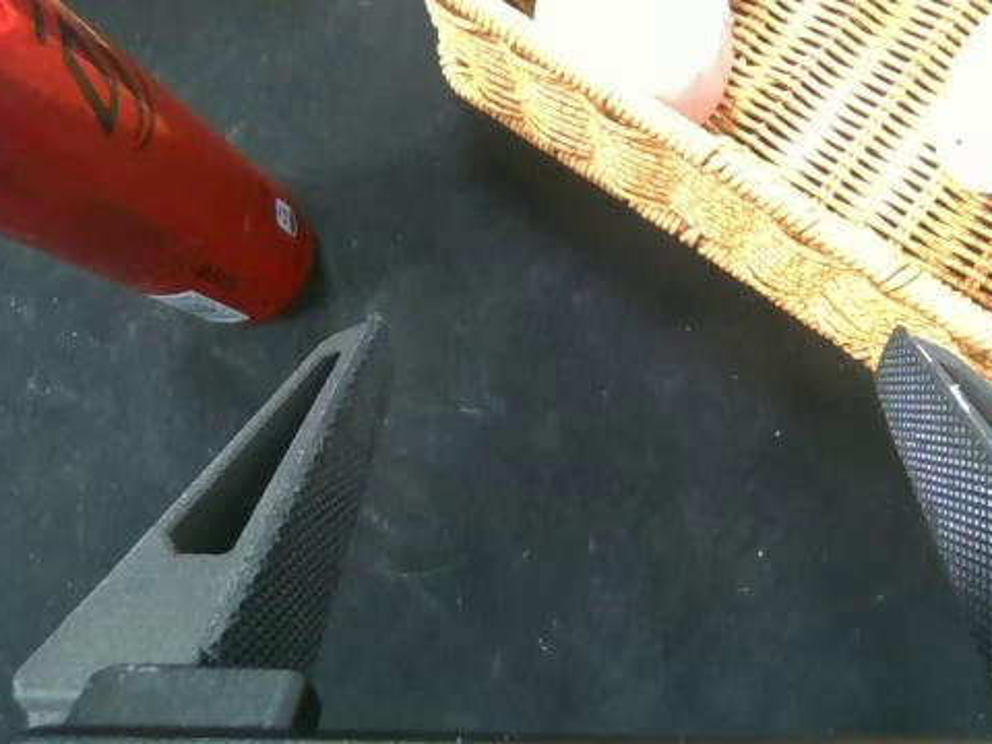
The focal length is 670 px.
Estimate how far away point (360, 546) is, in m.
0.230
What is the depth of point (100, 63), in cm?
15.0
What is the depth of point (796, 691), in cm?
20.8
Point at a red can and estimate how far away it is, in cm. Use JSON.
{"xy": [77, 162], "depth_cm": 14.9}
